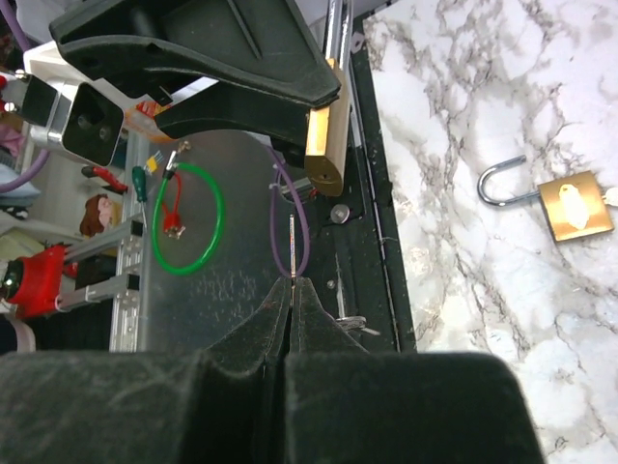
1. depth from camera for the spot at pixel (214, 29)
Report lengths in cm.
Roughly 16.5 cm.
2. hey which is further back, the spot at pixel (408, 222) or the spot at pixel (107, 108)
The spot at pixel (408, 222) sits farther back.
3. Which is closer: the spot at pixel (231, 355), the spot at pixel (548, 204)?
The spot at pixel (231, 355) sits closer.
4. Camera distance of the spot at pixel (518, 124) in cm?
Somewhere near 45.2 cm.
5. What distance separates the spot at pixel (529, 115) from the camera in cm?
44.8 cm.
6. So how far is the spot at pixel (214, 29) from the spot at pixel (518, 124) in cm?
41.1 cm or so.
